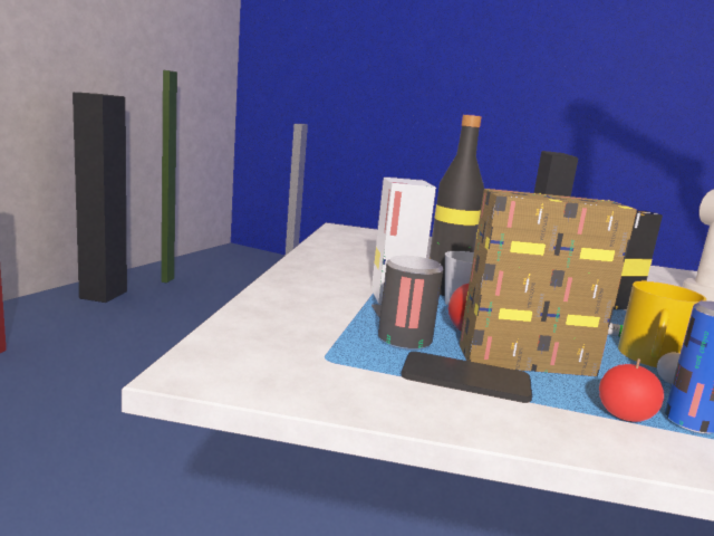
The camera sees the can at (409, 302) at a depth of 28in.
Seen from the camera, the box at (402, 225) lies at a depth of 35in.
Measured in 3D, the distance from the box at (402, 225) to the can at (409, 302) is 8in.
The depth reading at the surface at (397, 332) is 29in.
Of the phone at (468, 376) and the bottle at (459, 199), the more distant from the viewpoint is the bottle.
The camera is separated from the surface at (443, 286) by 39in.
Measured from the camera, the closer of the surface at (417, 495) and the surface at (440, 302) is the surface at (440, 302).
